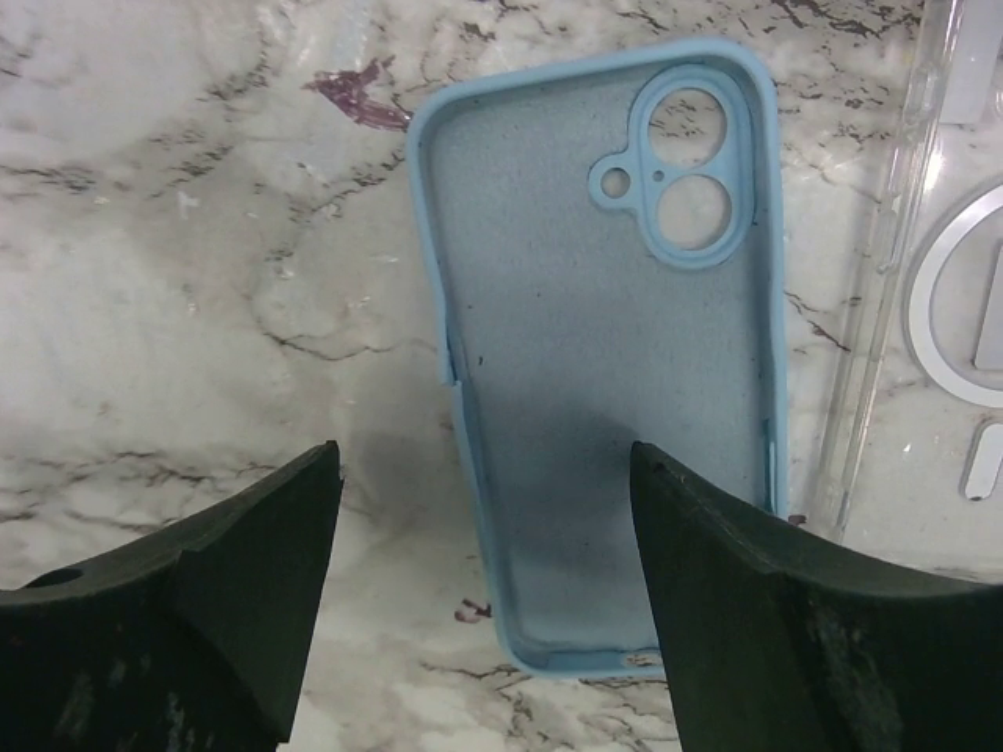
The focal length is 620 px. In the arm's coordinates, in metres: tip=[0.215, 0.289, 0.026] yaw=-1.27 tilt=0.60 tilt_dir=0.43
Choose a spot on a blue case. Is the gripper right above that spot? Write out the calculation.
Blue case: at (593, 336)
Spot straight below the gripper: (487, 445)
Offset right in the image ≈ 0.027 m
Offset up in the image ≈ 0.028 m
Image right, in the arm's axes = (cos(yaw), sin(yaw)) = (cos(-1.27), sin(-1.27)) = (0.296, -0.955)
Image up, in the arm's axes = (-sin(yaw), cos(yaw)) = (0.955, 0.296)
Move = offset right * image right + offset up * image up = 0.027 * (0.296, -0.955) + 0.028 * (0.955, 0.296) = (0.035, -0.017) m
Target = tip + move = (0.215, 0.289) + (0.035, -0.017) = (0.250, 0.272) m
Distance to move = sqrt(0.035^2 + (-0.017)^2) = 0.039 m
Lined up (within 0.02 m)? 0.039 >= 0.02, so no
